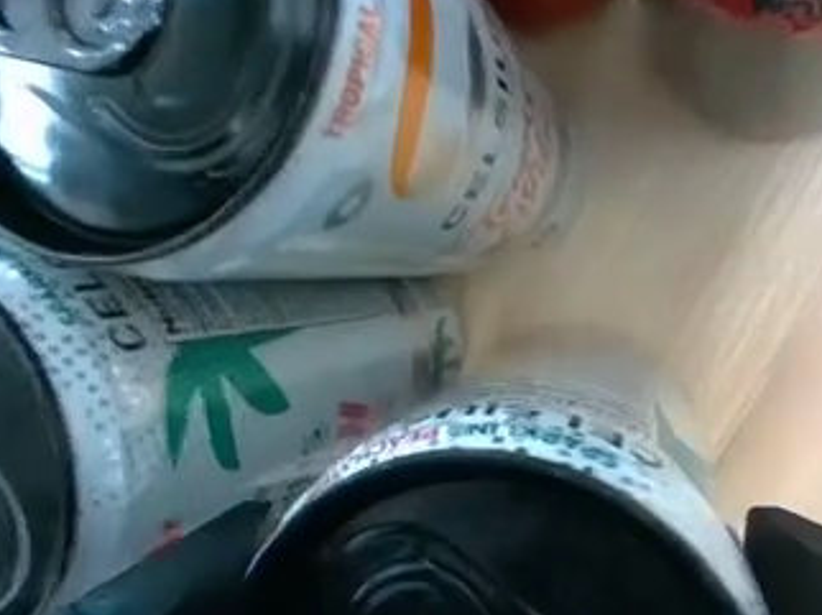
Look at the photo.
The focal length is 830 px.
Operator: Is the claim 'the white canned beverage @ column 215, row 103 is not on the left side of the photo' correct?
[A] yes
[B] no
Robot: B
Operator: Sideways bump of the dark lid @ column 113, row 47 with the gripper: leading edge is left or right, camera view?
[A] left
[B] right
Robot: A
